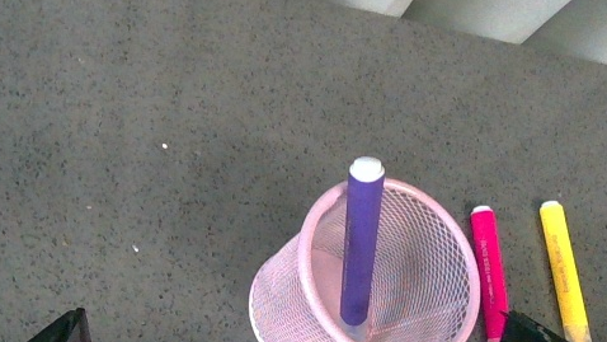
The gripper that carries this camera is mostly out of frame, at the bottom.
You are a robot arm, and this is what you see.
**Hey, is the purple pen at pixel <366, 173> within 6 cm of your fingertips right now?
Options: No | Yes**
No

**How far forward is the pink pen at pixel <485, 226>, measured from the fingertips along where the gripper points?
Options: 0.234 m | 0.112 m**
0.234 m

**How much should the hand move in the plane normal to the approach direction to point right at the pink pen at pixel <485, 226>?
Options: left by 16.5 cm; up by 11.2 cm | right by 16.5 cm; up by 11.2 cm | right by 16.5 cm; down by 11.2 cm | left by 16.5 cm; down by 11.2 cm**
right by 16.5 cm; down by 11.2 cm

